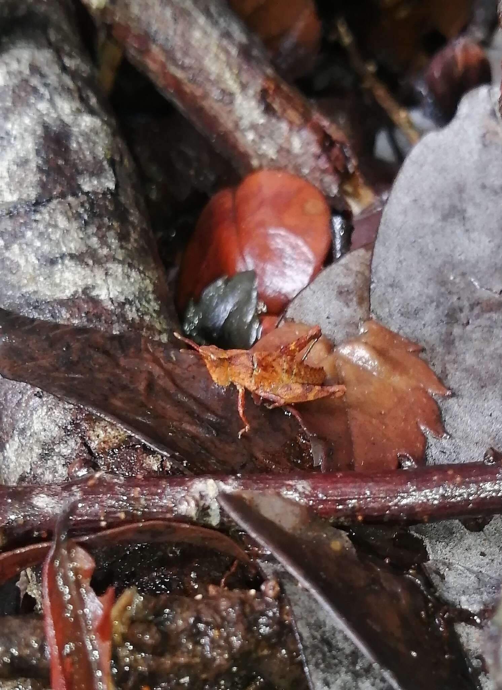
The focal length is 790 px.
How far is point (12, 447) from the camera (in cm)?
9.9
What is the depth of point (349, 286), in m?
0.107
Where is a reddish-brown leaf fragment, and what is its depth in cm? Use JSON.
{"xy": [370, 397], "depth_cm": 9.6}
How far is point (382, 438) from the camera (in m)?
0.094
